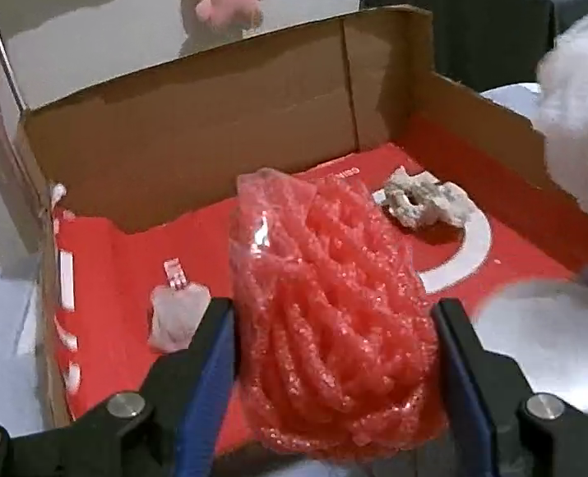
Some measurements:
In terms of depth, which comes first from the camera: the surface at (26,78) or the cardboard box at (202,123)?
the cardboard box at (202,123)
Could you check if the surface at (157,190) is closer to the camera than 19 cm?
no
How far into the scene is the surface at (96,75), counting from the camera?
~114.9 cm
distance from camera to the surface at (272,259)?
~11.5 cm
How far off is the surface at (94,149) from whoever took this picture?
~38.3 cm
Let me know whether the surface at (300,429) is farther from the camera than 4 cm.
yes
